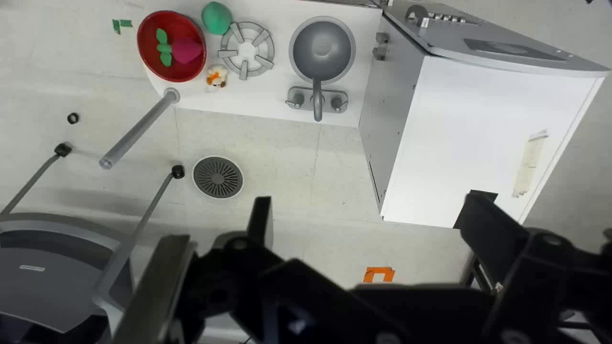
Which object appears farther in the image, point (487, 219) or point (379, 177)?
point (379, 177)

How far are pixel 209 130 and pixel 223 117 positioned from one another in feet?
0.297

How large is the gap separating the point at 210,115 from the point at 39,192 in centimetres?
97.3

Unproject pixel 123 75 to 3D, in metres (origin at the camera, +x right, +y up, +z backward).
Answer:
(-0.714, 0.382, -1.365)

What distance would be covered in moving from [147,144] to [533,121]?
1437 mm

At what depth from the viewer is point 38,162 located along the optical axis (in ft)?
5.227

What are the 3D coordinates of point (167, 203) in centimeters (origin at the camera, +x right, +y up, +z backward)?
(-66.7, -14.5, -167.9)

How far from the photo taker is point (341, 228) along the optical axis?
167.8cm

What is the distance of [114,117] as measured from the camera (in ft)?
4.796

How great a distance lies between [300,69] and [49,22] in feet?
3.446

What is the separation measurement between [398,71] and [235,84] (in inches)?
18.00

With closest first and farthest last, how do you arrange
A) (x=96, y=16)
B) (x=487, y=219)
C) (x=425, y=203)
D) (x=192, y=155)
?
(x=487, y=219), (x=425, y=203), (x=96, y=16), (x=192, y=155)

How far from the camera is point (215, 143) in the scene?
1.499 m

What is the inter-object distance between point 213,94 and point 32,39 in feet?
3.007

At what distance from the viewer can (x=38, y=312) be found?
1.323 meters

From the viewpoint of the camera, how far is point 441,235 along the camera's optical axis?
165.2 centimetres

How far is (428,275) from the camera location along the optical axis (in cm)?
179.7

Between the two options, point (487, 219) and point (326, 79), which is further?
point (326, 79)

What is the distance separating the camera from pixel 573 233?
1748mm

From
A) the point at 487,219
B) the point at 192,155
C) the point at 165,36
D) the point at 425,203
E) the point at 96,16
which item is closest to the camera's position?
the point at 487,219

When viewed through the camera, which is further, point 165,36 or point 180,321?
point 165,36

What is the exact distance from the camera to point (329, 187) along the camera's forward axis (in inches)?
61.39

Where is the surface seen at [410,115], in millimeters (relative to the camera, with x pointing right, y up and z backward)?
(155, 86, -523)
